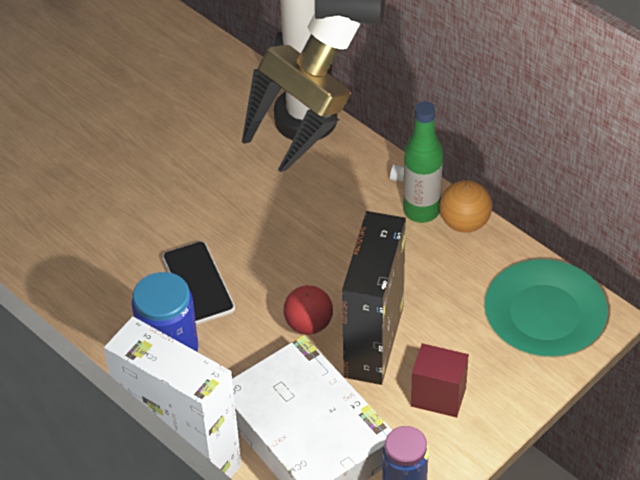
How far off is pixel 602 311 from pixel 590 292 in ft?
0.136

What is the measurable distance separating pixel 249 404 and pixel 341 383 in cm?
13.6

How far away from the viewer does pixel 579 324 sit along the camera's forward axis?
250.9 centimetres

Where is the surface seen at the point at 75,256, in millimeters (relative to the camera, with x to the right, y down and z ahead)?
(-387, 26, 2624)

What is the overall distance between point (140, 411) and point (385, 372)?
69.5cm

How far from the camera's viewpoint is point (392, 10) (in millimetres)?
2889

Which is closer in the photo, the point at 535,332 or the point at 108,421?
the point at 108,421

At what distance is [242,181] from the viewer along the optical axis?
8.915 feet

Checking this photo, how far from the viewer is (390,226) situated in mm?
2371

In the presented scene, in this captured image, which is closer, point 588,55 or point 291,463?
point 291,463

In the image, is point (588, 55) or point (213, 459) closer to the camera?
point (213, 459)

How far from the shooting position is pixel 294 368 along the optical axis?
2402 mm

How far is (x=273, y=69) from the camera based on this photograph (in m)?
2.276

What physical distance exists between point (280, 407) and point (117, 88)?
2.518 ft

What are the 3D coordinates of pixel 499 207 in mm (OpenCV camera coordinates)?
(326, -59, 3009)

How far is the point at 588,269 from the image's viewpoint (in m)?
2.920

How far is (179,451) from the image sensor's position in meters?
1.800
